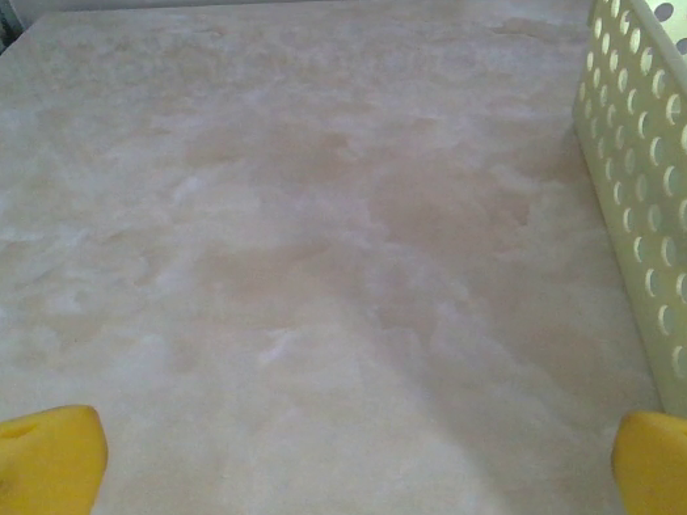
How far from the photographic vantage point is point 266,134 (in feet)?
0.91

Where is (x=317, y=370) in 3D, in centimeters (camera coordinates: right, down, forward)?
(-0.9, 3.9, 18.2)

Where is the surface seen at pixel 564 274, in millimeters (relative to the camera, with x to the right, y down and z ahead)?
(87, 7, 201)

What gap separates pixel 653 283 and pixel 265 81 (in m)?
0.24

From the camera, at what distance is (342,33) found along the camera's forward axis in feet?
1.16

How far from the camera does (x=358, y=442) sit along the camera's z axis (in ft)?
0.54

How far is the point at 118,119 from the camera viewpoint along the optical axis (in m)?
0.30

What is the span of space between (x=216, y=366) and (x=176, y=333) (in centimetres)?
2.3

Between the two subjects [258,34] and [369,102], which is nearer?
[369,102]

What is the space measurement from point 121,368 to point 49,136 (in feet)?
0.57

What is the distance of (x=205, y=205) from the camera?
0.24 metres

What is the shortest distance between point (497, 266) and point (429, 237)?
0.03 meters

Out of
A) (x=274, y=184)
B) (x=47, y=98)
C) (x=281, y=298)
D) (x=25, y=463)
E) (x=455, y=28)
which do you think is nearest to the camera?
(x=25, y=463)

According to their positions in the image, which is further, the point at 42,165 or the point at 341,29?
the point at 341,29

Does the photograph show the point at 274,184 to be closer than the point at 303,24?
Yes

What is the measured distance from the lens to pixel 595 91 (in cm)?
22.3

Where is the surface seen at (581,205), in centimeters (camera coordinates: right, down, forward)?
(10.6, -2.3, 22.7)

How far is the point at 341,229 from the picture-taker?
226mm

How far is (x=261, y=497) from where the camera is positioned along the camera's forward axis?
154 millimetres

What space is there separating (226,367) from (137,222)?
94 mm

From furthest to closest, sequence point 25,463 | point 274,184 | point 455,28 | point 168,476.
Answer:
point 455,28, point 274,184, point 168,476, point 25,463

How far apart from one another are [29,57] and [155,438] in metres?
0.32

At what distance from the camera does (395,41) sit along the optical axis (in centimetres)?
34.0
